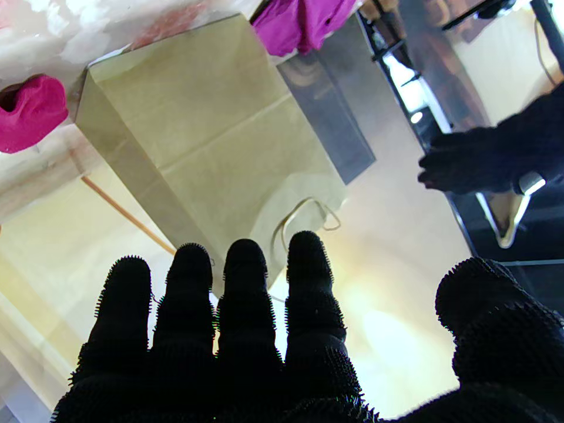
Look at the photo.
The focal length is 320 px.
what is distance of pixel (222, 23) to the camera
366 mm.
Measure how far pixel (222, 23) and pixel (381, 144) are from each other.
814 mm.
Let me know the depth of pixel (381, 144).
1083 mm.
What is the depth value of pixel (228, 70)?
359 mm.
